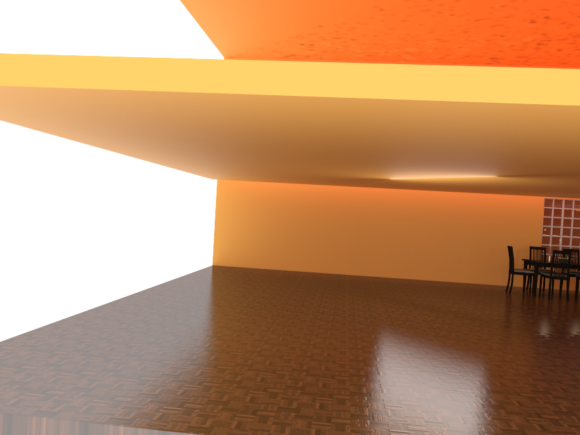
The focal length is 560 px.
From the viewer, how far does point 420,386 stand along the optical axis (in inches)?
153

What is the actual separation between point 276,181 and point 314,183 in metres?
0.76

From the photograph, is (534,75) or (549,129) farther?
(549,129)

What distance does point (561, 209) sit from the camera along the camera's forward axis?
10710 mm

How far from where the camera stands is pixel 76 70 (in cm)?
288

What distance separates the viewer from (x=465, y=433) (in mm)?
3061

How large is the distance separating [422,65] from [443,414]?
2.01m

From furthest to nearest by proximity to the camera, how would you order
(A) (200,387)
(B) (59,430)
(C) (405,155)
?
(C) (405,155)
(A) (200,387)
(B) (59,430)

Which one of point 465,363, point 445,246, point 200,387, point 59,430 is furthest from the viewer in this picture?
point 445,246

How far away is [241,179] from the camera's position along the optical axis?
10344 mm

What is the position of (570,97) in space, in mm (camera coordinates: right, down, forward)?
(1295, -555, 2635)

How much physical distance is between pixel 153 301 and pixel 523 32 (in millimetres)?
6957

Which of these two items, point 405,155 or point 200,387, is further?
point 405,155

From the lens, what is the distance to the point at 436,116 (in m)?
3.10

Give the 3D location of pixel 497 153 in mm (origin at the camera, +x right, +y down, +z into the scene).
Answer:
(1665, -510, 4566)

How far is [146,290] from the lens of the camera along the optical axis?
24.6 feet

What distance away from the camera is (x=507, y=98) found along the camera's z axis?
8.74ft

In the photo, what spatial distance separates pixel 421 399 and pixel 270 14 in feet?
22.3

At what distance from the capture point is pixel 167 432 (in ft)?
9.29

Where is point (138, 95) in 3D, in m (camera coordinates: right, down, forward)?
(-0.80, -0.64, 2.98)

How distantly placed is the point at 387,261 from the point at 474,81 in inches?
336

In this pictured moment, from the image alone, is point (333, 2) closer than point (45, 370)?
No

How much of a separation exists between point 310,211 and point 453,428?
26.8 feet
